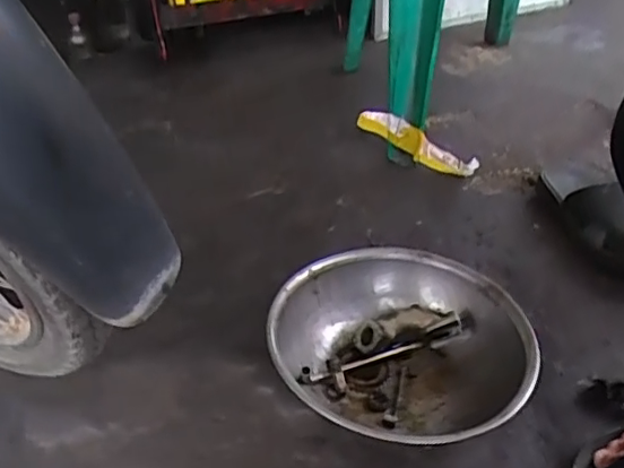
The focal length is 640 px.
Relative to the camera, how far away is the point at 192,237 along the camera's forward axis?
36.07 inches

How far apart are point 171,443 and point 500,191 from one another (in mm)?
628

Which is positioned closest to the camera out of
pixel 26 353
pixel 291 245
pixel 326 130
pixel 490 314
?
pixel 26 353

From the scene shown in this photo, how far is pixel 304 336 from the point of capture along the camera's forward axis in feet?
2.352

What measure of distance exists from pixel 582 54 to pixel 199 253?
3.248 ft

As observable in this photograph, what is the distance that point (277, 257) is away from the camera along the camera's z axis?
91.4cm

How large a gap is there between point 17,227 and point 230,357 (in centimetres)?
42.2

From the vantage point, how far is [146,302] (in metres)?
0.434

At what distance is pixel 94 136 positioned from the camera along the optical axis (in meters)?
0.372

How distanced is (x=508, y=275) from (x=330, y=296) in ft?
0.833

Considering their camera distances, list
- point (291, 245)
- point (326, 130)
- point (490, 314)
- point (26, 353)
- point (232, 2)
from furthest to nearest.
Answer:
1. point (232, 2)
2. point (326, 130)
3. point (291, 245)
4. point (490, 314)
5. point (26, 353)

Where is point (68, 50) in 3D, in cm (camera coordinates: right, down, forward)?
(-62.7, -47.3, 165.8)

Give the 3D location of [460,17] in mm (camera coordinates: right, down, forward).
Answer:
(356, -519, 1544)

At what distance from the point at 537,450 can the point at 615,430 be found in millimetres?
80

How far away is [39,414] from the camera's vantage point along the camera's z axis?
0.645m

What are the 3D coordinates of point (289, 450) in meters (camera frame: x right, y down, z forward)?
(-0.022, 0.213, 0.634)

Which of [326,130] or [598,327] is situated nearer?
[598,327]

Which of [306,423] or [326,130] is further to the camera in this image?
[326,130]

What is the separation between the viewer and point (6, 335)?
64.6 centimetres

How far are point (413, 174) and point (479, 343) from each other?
1.237 ft

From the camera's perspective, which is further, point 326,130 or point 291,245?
point 326,130

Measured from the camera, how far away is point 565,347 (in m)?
0.720

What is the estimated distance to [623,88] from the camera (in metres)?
1.244
